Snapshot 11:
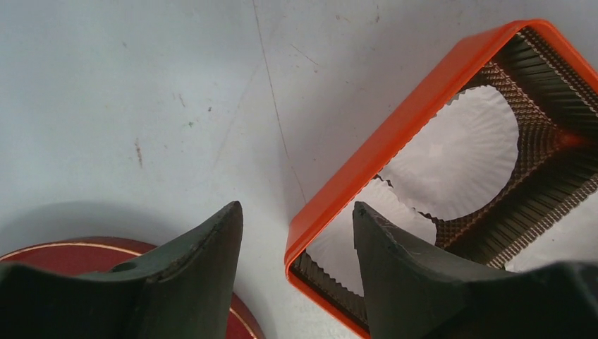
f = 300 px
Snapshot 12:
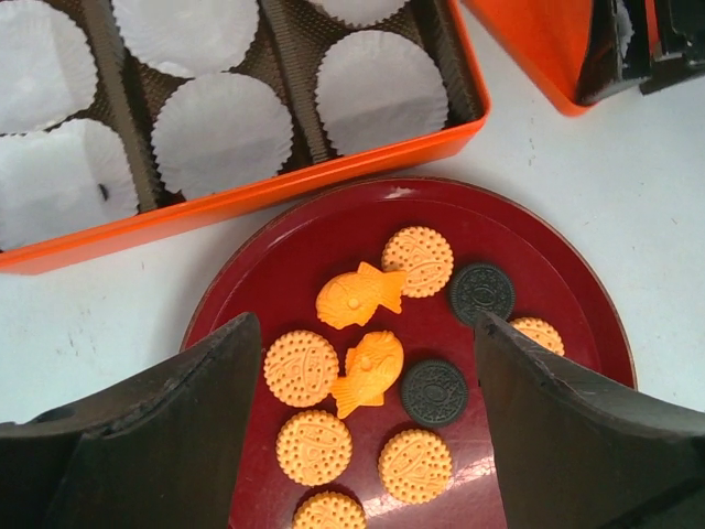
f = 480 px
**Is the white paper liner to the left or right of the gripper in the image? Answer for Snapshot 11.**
right

